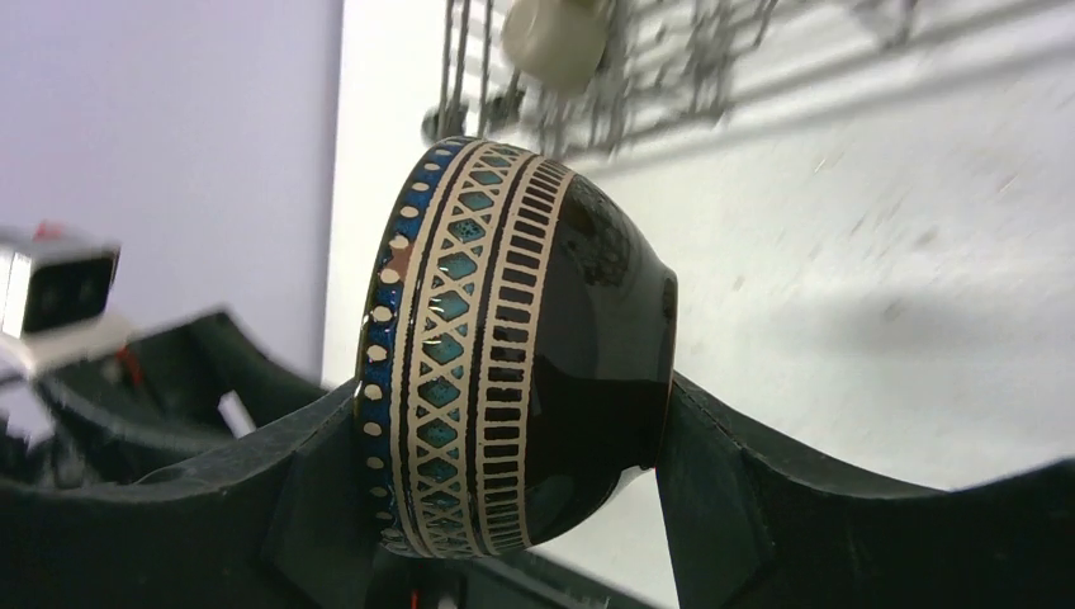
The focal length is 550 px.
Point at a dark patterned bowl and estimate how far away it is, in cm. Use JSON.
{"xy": [520, 326], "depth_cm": 10.1}
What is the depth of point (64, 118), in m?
0.61
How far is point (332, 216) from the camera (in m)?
0.79
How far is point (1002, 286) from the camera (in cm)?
22.0
